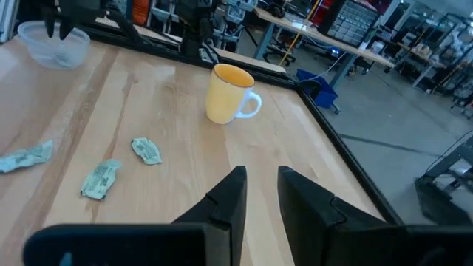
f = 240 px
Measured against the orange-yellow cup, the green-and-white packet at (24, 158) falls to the left in the image.
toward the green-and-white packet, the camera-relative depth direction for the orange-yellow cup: closer
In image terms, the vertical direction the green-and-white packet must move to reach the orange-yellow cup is up.
